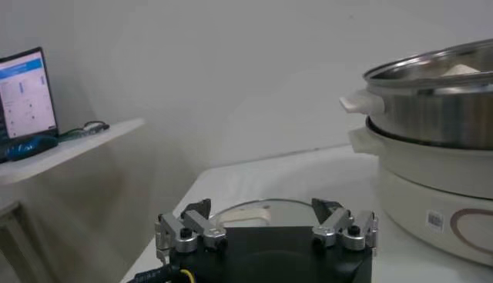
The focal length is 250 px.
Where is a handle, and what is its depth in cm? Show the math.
Pixel: (365, 103)
Opposite edges: (340, 102), (384, 102)
Span in pixels = 384 − 340 = 44 px
Physical span ≈ 6.3 cm
Depth = focal length × physical span ÷ span in pixels = 250 × 6.3 ÷ 44 = 35.8 cm
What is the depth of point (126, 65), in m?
0.740
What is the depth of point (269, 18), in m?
0.639
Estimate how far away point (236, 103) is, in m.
0.724
